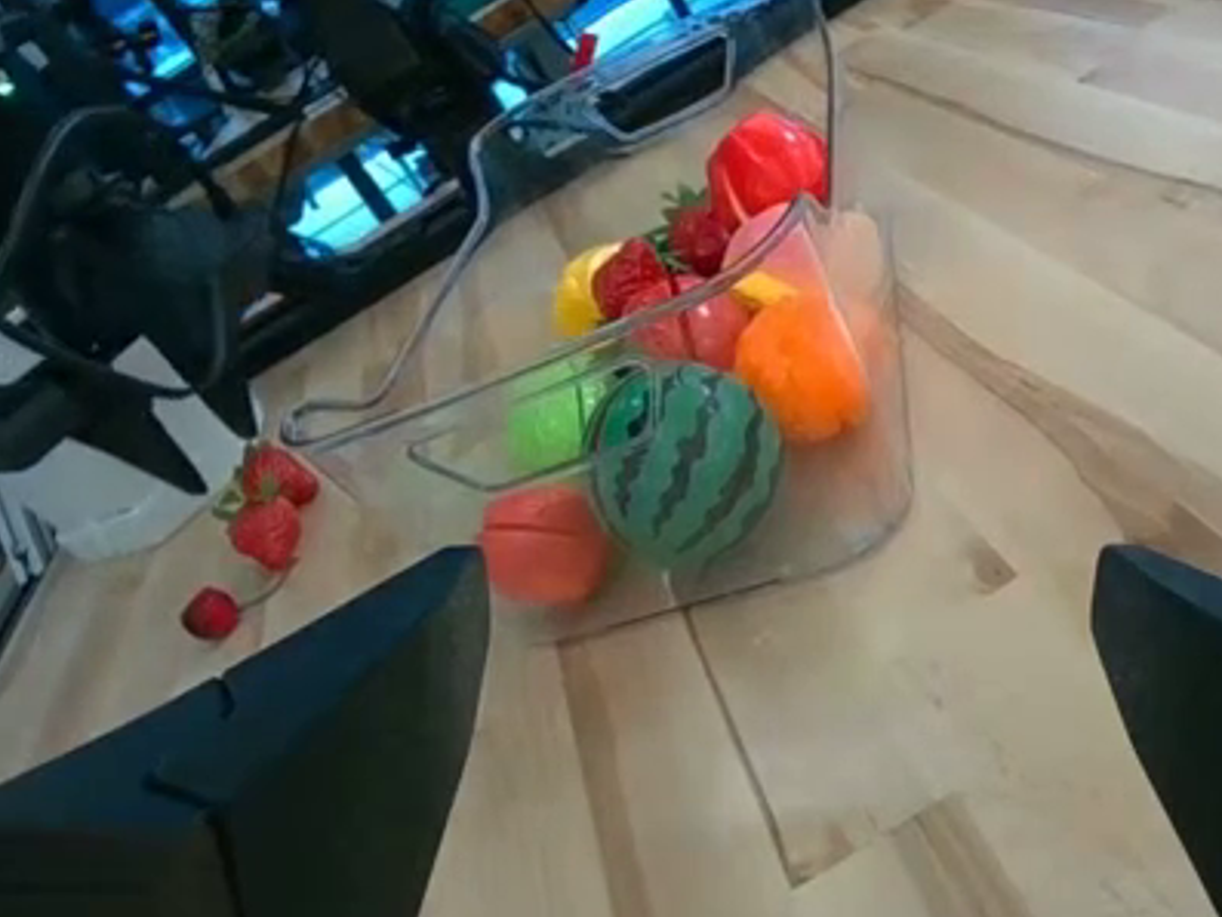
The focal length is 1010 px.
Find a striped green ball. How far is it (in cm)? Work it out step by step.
Location: (684, 481)
Endpoints: (686, 364), (686, 564)
Apparent size = 564 − 364 = 200 px
Actual size ≈ 5.9 cm
Distance from the camera = focal length × actual size / apparent size = 1010 × 5.9 / 200 = 29.8 cm
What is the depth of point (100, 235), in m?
0.409
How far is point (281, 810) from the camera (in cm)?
6.3
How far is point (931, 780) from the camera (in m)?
0.234
